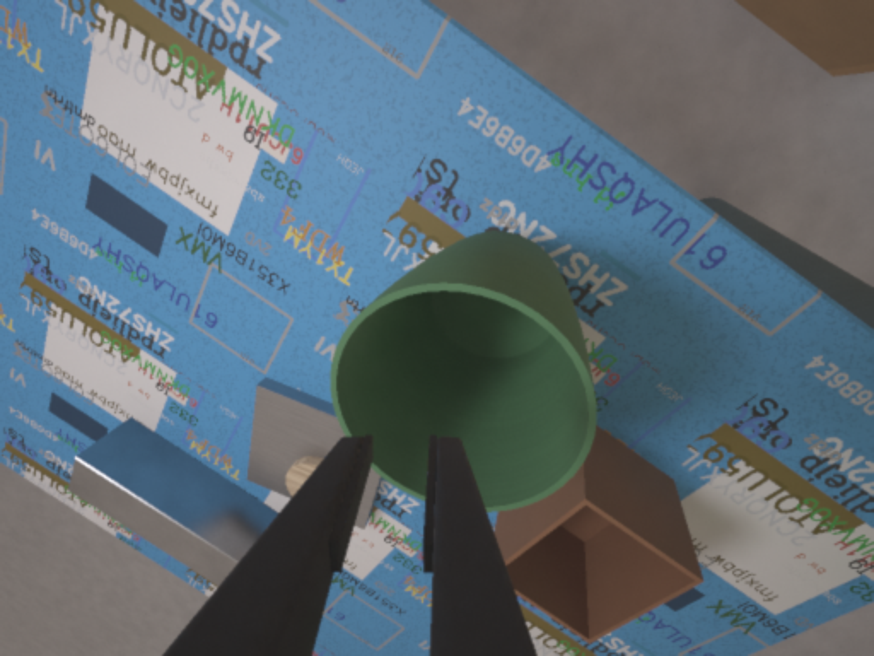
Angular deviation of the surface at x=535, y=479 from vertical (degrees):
1 degree
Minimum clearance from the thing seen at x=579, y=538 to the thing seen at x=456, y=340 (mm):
41 millimetres
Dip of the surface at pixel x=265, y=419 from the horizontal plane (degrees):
0 degrees
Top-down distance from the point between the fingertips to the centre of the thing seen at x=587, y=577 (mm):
145 millimetres
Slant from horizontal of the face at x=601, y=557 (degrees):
90 degrees
